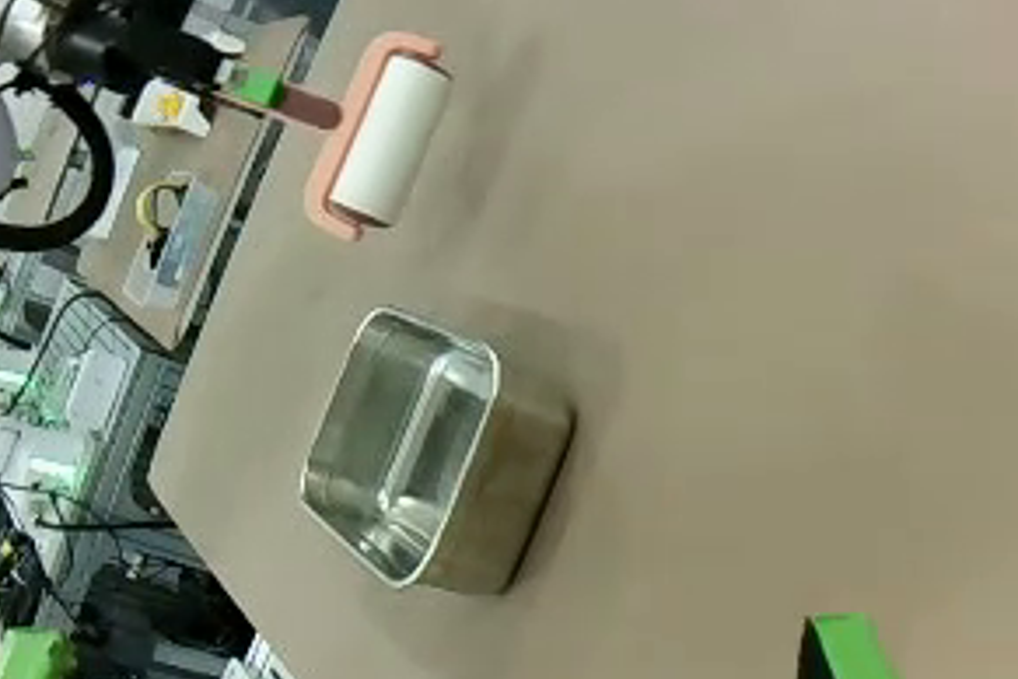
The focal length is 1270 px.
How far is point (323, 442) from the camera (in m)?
0.74
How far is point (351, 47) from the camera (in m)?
1.14
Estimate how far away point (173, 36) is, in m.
0.84
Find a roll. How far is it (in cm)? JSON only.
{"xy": [383, 162], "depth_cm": 76.7}
